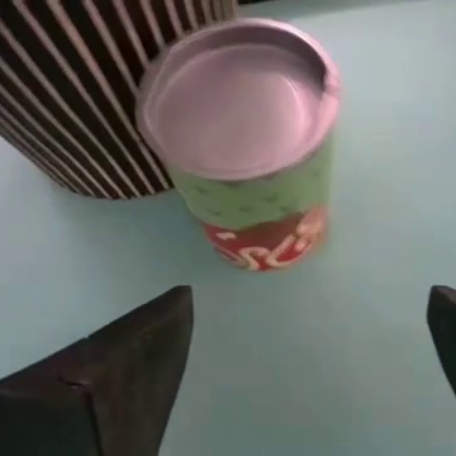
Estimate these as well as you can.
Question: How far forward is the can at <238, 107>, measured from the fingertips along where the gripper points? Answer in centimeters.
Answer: 2.7 centimeters

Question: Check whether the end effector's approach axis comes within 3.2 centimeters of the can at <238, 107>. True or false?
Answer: False

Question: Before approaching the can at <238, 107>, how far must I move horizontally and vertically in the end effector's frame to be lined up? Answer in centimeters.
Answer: 2.1 centimeters left; 4.9 centimeters up

